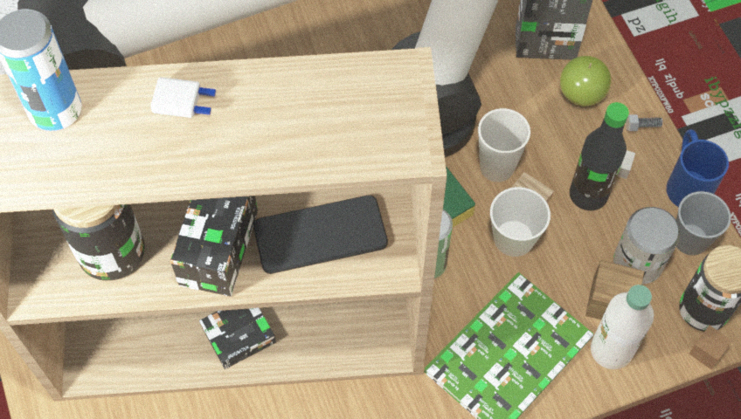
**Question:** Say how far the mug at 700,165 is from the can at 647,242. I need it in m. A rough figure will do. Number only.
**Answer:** 0.2

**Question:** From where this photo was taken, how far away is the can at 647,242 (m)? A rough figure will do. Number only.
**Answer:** 1.6

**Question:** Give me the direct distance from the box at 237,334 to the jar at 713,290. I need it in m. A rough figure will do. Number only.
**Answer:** 0.6

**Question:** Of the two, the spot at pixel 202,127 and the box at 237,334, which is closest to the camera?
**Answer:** spot at pixel 202,127

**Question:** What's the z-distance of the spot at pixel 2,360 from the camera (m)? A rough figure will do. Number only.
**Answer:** 1.6

